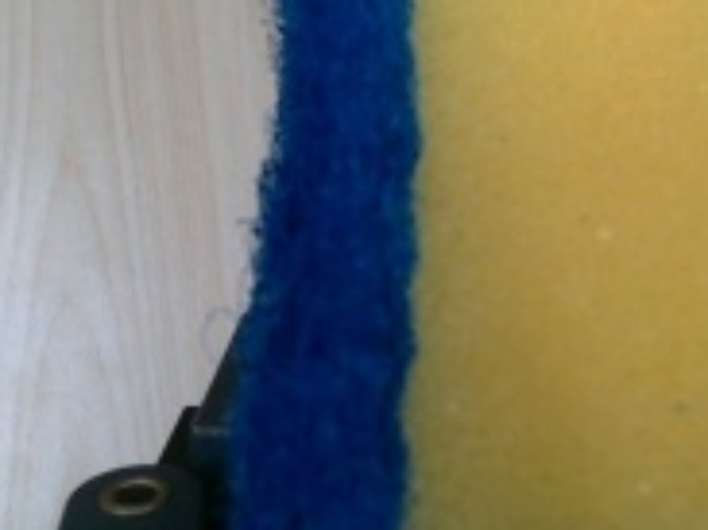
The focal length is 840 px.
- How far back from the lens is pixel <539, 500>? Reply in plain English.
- 5.3 centimeters from the camera.
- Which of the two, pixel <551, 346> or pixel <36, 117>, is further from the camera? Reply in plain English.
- Farther: pixel <36, 117>
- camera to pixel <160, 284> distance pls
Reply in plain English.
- Roughly 21.0 centimeters from the viewpoint.
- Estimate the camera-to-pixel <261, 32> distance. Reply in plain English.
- Roughly 24.5 centimeters from the viewpoint.
